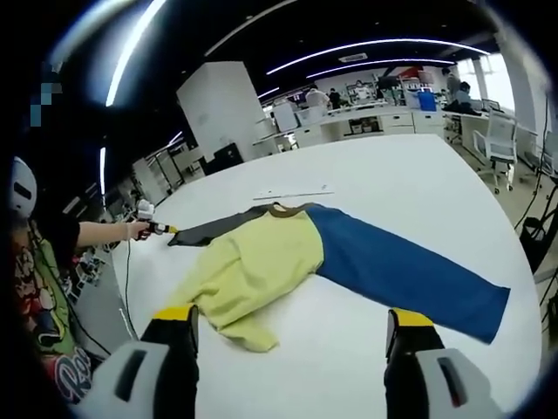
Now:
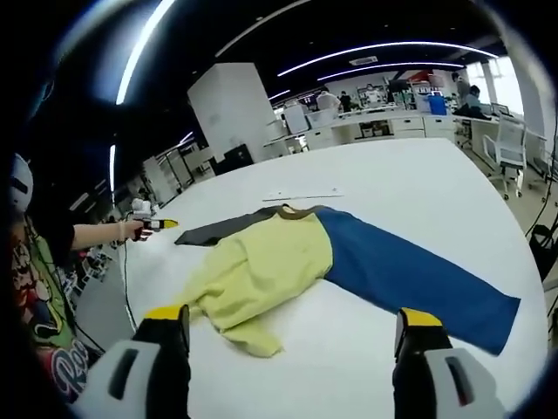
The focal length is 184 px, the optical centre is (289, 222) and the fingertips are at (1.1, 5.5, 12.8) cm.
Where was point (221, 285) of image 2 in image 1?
[216, 284]
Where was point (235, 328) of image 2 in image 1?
[232, 325]
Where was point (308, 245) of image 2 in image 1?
[299, 243]
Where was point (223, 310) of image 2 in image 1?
[219, 308]
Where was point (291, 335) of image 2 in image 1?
[286, 330]
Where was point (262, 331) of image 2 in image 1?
[258, 327]
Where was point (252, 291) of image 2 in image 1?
[246, 289]
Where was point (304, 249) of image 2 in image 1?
[295, 246]
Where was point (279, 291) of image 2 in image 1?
[272, 289]
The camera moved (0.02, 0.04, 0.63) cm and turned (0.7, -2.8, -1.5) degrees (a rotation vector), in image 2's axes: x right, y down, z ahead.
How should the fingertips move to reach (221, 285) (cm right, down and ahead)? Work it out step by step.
In image 1: (216, 284)
Lens distortion: small
Corrected for the turn = (216, 284) rotated by (-0.7, 2.8, 1.5) degrees = (224, 284)
Parallax in x = 224 - 221 = 3 px, too small to triangulate
Depth ≈ 31.7 cm
Right of the camera ≈ -12.8 cm
Down from the camera ≈ 11.7 cm
From the fingertips = (right, down, depth) - fingertips = (-12.8, 11.7, 31.7) - (1.1, 5.5, 12.8) = (-13.9, 6.2, 18.9) cm
Between the fingers? no
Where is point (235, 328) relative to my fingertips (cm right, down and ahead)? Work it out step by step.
In image 1: (232, 325)
Lens distortion: too large to triangulate
Depth ≈ 21.1 cm
Right of the camera ≈ -7.3 cm
Down from the camera ≈ 14.2 cm
From the fingertips = (right, down, depth) - fingertips = (-7.3, 14.2, 21.1) - (1.1, 5.5, 12.8) = (-8.4, 8.7, 8.3) cm
Between the fingers? no
